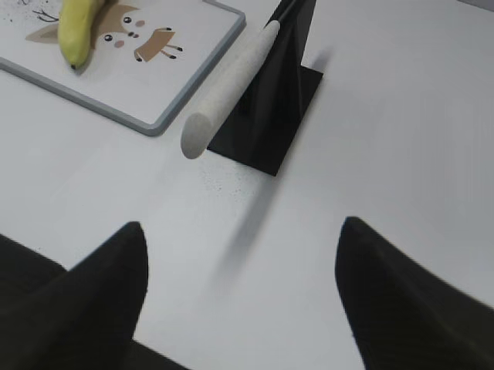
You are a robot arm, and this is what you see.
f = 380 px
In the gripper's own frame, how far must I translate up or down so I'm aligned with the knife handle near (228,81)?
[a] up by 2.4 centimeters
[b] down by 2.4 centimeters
[a]

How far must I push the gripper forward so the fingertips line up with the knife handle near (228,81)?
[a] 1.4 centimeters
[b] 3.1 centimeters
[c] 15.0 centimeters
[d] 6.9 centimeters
[c]

